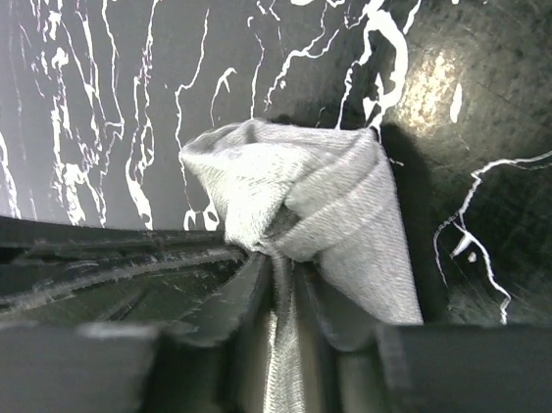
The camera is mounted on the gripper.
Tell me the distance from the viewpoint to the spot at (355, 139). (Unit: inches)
Approx. 4.5 in.
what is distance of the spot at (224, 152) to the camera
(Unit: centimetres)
Approx. 12.1 cm.
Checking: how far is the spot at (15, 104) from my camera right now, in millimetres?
Approx. 307 mm.
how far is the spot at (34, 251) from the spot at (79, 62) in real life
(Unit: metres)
Approx. 0.162 m.
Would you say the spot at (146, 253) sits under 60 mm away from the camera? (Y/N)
N.
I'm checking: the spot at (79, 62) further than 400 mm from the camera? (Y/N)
N.
